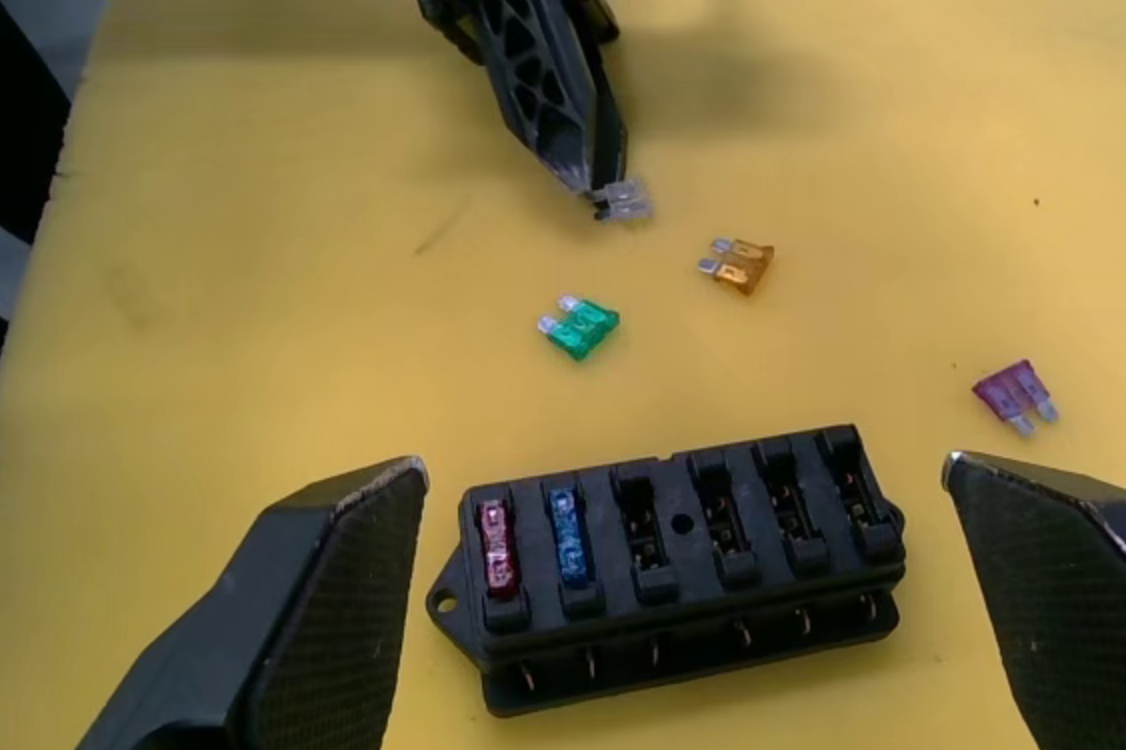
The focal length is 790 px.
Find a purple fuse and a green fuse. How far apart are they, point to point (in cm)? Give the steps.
Purple fuse: pixel (1011, 389), depth: about 21.4 cm
Green fuse: pixel (585, 327), depth: about 22.2 cm
Difference in the image plane: about 11.9 cm
Depth difference = 22.2 - 21.4 = 0.8 cm
Straight-line distance = sqrt(difference in the image plane^2 + depth difference^2) = sqrt(11.9^2 + 0.8^2) = 11.9 cm
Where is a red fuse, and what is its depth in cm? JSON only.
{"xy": [495, 533], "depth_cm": 16.4}
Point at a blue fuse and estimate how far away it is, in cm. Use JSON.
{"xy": [571, 557], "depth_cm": 16.0}
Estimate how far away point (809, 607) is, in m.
0.168
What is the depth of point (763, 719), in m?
0.172
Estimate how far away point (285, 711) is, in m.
0.062
